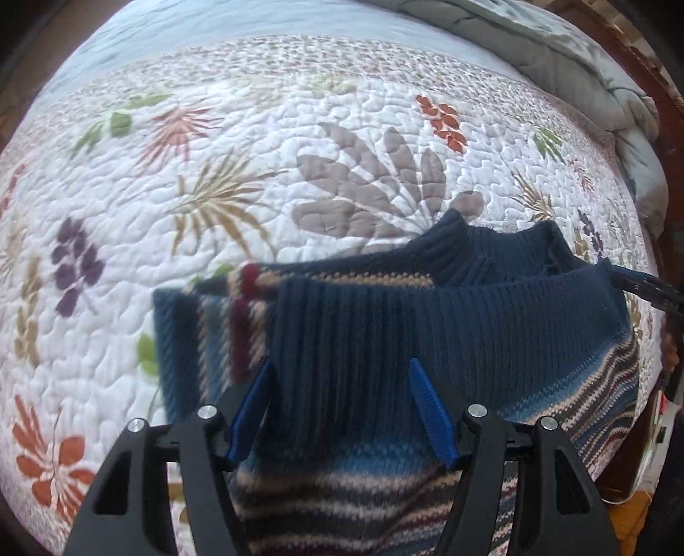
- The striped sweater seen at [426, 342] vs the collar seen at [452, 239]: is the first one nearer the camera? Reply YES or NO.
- YES
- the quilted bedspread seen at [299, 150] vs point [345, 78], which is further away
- Point [345, 78]
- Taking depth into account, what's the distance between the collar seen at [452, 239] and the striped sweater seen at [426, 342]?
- About 8.3cm
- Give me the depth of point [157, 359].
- About 11.5cm
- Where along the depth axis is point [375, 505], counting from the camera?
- About 9.9cm
